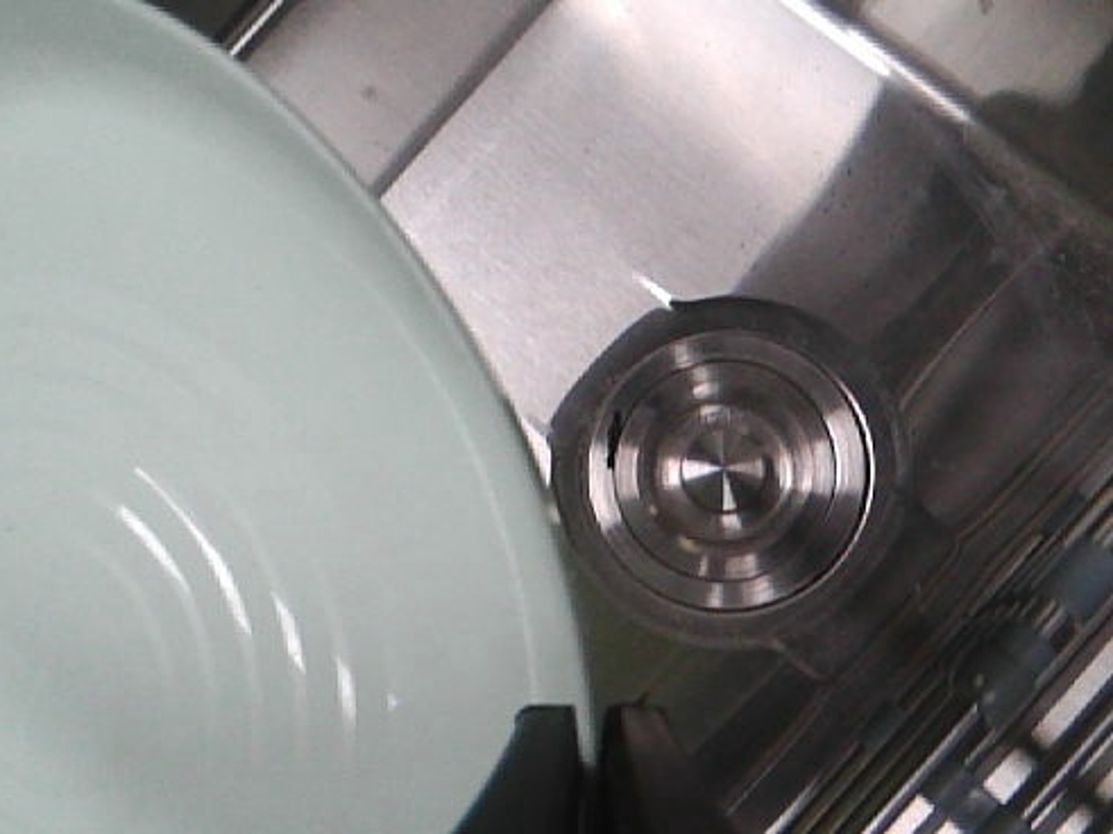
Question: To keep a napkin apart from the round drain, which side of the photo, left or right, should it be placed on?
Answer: left

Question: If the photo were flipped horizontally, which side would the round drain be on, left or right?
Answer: left

